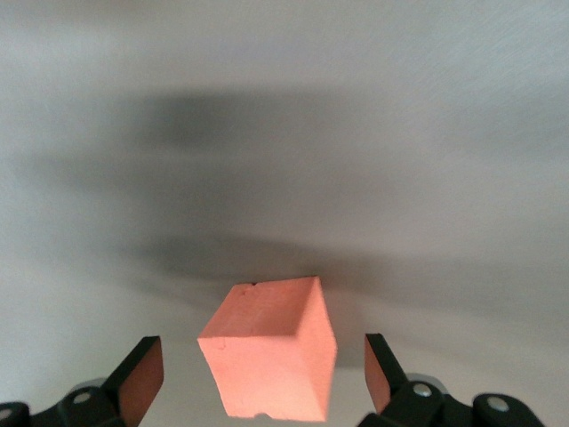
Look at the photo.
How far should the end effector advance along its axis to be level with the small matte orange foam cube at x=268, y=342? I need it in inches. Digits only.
0.4
